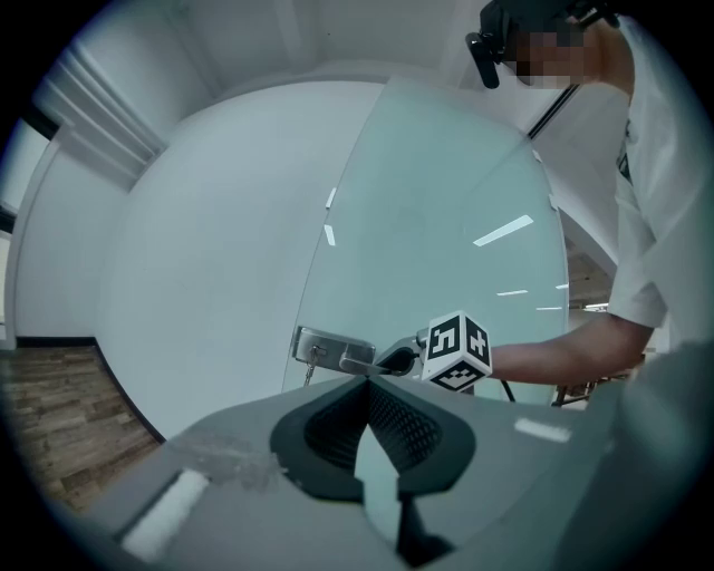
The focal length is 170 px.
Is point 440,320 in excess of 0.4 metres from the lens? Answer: No.
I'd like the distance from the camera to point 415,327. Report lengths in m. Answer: 0.368 metres.
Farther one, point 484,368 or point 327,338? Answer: Point 327,338.
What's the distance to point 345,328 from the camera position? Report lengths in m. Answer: 0.356 metres.
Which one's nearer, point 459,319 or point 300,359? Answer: Point 459,319.
